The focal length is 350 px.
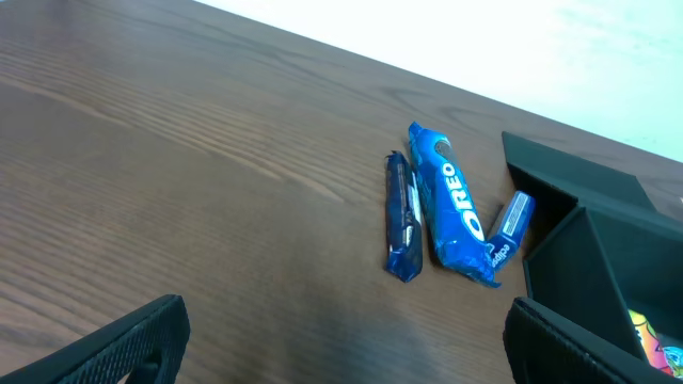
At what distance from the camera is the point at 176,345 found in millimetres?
91

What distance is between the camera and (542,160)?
0.46 m

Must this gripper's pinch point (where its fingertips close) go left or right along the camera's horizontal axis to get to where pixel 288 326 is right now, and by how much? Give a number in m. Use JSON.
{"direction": "left", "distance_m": 0.037}

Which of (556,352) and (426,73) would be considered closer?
(556,352)

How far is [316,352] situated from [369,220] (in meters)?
0.13

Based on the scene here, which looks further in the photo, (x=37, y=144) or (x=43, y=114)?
(x=43, y=114)

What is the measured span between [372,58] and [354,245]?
1.344 feet

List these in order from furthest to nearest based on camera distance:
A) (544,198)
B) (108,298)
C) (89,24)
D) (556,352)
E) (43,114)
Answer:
1. (89,24)
2. (544,198)
3. (43,114)
4. (108,298)
5. (556,352)

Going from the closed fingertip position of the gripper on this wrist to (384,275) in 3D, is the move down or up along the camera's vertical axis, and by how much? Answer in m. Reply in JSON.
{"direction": "down", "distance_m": 0.032}

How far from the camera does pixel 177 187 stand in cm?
29.4

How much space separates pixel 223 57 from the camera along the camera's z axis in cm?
47.4

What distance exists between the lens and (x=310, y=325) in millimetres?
235

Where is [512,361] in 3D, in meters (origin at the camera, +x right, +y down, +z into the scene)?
(0.045, 0.045, 0.092)

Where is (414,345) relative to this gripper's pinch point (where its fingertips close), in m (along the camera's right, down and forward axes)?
(0.049, 0.072, 0.146)

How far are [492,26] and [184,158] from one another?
491 millimetres

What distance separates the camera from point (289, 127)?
39.2 centimetres

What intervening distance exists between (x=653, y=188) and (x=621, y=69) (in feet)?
0.63

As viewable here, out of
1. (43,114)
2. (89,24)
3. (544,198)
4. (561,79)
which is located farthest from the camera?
(561,79)

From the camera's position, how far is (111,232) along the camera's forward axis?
25.1 centimetres

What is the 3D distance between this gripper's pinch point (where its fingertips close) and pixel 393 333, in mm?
166

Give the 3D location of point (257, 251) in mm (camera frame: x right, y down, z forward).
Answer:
(-67, 45, 267)

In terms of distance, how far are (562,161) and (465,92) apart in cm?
18.6

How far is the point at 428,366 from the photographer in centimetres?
23.3

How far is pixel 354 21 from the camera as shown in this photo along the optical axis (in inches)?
22.36

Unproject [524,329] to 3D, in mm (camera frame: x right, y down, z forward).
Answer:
(45, 34, 86)

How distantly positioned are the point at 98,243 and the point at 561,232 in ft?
1.17

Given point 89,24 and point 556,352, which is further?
point 89,24
